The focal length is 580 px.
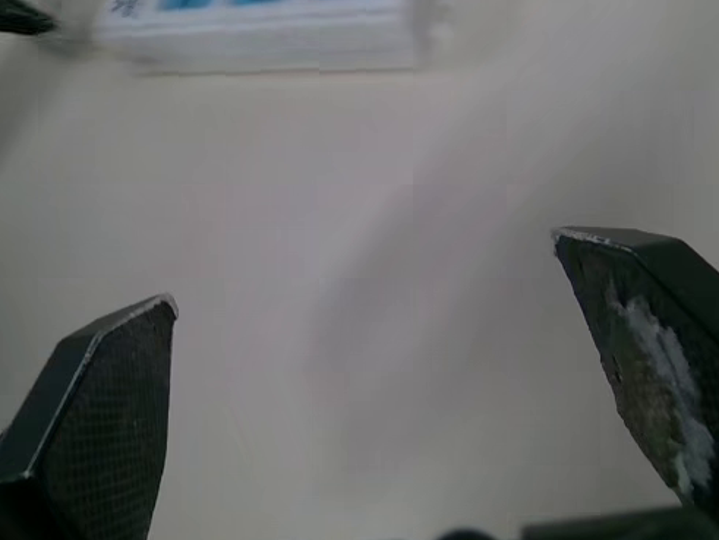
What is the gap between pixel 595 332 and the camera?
0.095 meters

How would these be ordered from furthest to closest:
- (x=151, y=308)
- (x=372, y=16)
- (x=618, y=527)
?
(x=372, y=16) > (x=151, y=308) > (x=618, y=527)

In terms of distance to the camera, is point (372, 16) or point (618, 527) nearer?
point (618, 527)

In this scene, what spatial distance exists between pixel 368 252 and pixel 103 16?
188 mm

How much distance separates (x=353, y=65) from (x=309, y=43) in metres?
0.020

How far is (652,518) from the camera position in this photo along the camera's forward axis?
4.9 centimetres

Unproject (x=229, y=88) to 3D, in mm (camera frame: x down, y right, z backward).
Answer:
(-85, -61, -265)

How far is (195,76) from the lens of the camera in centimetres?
27.7

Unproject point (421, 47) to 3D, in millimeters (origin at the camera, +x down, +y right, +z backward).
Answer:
(-86, 24, -222)

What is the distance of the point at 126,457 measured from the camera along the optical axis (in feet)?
0.244

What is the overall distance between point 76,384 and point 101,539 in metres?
0.018

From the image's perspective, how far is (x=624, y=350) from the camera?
0.275 feet

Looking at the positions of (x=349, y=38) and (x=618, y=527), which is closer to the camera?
(x=618, y=527)

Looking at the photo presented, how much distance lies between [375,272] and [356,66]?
92mm

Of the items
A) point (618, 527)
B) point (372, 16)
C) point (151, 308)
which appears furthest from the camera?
point (372, 16)

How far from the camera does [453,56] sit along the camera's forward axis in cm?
22.1

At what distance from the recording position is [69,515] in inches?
2.38

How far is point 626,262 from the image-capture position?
0.258 feet

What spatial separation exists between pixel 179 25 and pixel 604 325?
231 mm

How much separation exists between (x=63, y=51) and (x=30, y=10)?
0.142 feet

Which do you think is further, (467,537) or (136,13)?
(136,13)

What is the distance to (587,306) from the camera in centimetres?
9.6

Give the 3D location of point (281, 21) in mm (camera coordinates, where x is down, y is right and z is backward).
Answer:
(-100, -31, -228)
